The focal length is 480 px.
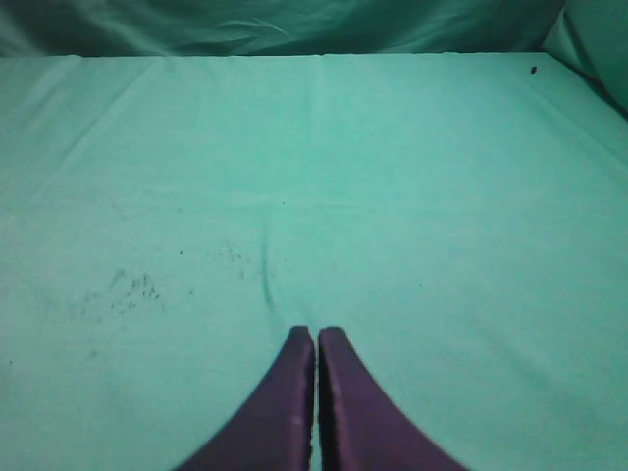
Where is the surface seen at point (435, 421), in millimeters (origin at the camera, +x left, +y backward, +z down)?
(-61, -247, 103)

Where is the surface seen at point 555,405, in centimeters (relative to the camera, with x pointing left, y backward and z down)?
(-12.5, -25.3, 9.7)

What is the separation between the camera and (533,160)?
17.45 inches

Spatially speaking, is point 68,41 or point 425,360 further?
point 68,41

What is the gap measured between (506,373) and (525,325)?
0.131ft

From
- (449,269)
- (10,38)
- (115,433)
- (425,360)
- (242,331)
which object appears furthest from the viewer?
(10,38)

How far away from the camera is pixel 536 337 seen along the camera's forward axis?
287 mm

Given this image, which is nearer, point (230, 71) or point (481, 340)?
point (481, 340)

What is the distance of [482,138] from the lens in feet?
1.571

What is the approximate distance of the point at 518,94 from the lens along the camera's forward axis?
0.555m

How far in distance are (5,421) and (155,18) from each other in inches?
23.95

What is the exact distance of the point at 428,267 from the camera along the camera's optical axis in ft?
1.105

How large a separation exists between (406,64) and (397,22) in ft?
0.259

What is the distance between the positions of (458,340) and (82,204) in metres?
0.320

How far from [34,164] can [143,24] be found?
340 millimetres

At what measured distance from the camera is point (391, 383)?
0.872 ft

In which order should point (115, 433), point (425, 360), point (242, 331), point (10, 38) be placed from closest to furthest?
point (115, 433) → point (425, 360) → point (242, 331) → point (10, 38)

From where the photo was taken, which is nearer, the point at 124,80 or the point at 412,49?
the point at 124,80

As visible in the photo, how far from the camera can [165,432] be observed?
0.248m

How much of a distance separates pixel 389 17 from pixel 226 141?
0.331 m

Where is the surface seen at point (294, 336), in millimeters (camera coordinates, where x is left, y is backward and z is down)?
(5, -109, 26)

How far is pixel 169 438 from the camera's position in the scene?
0.246m

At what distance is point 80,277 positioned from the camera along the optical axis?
1.122ft
